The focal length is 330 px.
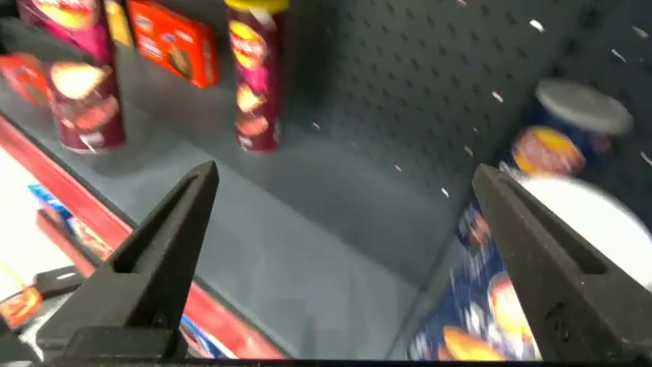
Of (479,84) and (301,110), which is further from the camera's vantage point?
(301,110)

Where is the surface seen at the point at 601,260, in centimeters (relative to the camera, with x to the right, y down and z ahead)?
(6.6, 1.8, 7.8)

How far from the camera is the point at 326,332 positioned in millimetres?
317

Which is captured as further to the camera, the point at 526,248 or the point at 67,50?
the point at 67,50

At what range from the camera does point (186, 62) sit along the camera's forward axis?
0.56 m

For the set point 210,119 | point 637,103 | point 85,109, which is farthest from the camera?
point 210,119

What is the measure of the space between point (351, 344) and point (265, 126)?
29.1cm

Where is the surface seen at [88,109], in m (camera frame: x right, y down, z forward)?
(-0.251, -0.078, 0.350)

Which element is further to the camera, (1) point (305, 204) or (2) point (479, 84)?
(1) point (305, 204)

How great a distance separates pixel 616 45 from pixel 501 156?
14.3 cm

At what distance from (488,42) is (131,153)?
444 mm

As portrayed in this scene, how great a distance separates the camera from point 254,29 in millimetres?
365

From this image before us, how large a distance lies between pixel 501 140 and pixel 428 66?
0.387ft

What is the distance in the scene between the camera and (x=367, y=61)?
418mm

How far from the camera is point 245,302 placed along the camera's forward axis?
0.33 meters

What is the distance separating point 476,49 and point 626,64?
12.3 cm

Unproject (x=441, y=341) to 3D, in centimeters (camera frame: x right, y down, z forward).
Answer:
(9.1, 12.3, 25.8)

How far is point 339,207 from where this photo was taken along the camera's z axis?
424mm

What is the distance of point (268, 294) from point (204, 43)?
41.4 centimetres

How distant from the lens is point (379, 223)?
0.41 meters

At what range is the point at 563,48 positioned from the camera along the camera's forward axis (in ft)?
0.99

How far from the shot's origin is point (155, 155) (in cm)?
44.0

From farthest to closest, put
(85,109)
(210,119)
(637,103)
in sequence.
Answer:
(210,119) → (85,109) → (637,103)
